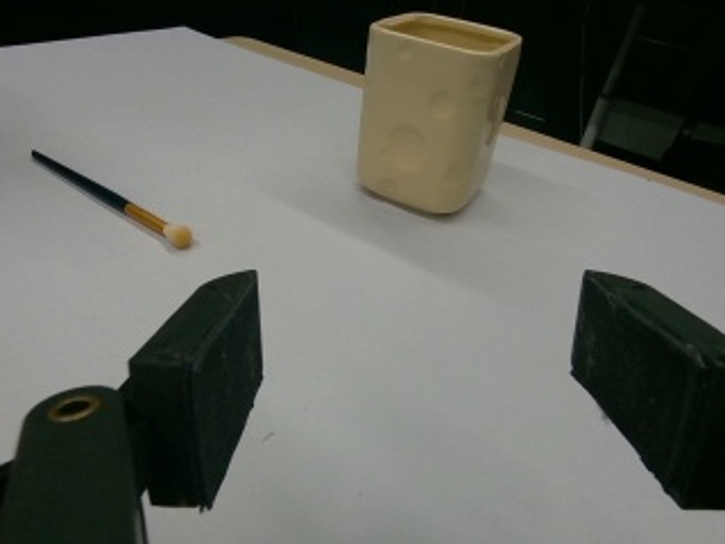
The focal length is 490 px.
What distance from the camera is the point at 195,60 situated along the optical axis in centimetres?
55.2

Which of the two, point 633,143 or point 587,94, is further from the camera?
point 587,94

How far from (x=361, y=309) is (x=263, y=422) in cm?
8.1

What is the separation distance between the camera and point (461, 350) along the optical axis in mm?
240

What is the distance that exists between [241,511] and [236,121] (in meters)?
0.34

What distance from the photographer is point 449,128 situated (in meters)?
0.29

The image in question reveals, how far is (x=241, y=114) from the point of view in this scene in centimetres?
44.5

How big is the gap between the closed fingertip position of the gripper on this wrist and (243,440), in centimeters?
11.4

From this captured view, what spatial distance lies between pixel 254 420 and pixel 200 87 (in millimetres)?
394

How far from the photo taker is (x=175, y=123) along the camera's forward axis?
41.5 centimetres

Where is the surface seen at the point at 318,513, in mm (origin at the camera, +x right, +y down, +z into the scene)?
(-15, 84, 171)

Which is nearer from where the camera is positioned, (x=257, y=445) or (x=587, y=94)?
(x=257, y=445)

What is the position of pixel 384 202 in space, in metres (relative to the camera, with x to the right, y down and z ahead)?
(0.015, -0.048, 0.346)

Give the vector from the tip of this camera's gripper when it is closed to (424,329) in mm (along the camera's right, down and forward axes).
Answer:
(20, 23, 136)

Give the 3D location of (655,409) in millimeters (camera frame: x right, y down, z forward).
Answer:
(46, 22, 76)

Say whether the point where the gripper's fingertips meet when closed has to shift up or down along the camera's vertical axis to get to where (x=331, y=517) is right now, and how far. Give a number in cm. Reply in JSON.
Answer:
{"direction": "down", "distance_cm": 7.9}

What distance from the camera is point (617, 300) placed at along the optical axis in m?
0.09

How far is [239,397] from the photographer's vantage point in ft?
0.28

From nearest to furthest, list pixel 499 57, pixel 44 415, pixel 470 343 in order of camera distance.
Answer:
pixel 44 415
pixel 470 343
pixel 499 57

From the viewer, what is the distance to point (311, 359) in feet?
0.74

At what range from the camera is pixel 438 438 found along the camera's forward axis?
0.20 meters

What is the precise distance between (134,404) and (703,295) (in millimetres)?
330

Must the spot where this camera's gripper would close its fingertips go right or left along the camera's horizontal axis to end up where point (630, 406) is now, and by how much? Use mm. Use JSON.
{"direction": "right", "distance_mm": 34}

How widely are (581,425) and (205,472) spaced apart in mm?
187

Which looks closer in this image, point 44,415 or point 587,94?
point 44,415

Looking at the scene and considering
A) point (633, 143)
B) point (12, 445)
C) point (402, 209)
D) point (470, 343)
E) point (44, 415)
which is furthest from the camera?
point (633, 143)

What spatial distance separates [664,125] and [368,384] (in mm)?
1622
